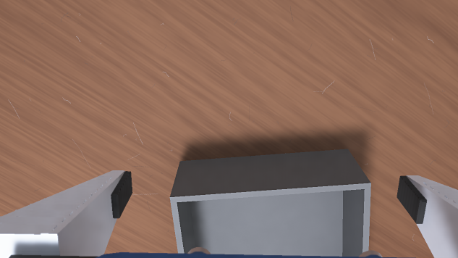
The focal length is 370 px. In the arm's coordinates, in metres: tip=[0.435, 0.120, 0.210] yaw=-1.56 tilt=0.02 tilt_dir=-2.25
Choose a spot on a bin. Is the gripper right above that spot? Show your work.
Bin: pixel (273, 215)
Spot straight below the gripper: (245, 62)
Error right in the image ≈ 0.030 m
Error up in the image ≈ -0.146 m
Image right, in the arm's axes = (cos(yaw), sin(yaw)) = (cos(-1.56), sin(-1.56)) = (0.011, -1.000)
Image up, in the arm's axes = (-sin(yaw), cos(yaw)) = (1.000, 0.011)
Move = error right * image right + error up * image up = 0.030 * (0.011, -1.000) + (-0.146) * (1.000, 0.011) = (-0.146, -0.032) m
New position = tip + move = (0.435, 0.120) + (-0.146, -0.032) = (0.289, 0.088) m
Distance to move = sqrt((-0.146)^2 + (-0.032)^2) = 0.149 m
Lined up (within 0.02 m)? 0.149 >= 0.02, so no
